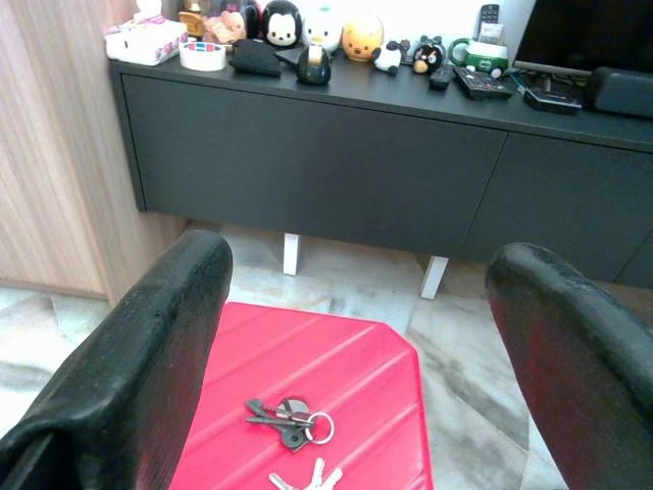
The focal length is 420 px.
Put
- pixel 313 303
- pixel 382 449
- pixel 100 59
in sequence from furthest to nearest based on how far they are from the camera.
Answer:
1. pixel 313 303
2. pixel 100 59
3. pixel 382 449

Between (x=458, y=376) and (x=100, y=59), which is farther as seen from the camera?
(x=458, y=376)

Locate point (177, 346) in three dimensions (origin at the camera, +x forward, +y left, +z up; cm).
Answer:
(7.0, 2.5, -1.8)

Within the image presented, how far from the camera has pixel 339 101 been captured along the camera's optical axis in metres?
0.824

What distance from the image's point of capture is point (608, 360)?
0.062 meters

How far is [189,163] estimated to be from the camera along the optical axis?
3.029 ft

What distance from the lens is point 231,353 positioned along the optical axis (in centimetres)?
45.0

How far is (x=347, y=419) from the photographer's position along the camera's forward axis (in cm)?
40.2

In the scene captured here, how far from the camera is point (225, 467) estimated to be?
13.89 inches

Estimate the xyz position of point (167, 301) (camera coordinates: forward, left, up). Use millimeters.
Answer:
(70, 27, -10)

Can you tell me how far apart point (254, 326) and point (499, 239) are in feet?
2.253

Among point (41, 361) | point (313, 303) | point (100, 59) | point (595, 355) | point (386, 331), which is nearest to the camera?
point (595, 355)

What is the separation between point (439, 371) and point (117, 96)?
942mm

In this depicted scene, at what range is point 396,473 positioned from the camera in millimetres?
366

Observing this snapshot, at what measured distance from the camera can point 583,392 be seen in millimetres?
69

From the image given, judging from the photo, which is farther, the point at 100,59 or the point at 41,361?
the point at 41,361

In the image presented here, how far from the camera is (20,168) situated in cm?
77.3

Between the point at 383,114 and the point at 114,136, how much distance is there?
56.2 cm

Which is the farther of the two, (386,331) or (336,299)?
(336,299)

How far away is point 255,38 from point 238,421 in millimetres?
960

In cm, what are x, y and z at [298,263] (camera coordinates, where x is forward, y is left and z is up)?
(122.3, 8.4, -6.4)

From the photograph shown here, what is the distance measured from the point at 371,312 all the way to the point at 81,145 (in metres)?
0.784

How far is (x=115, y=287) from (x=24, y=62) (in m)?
0.498
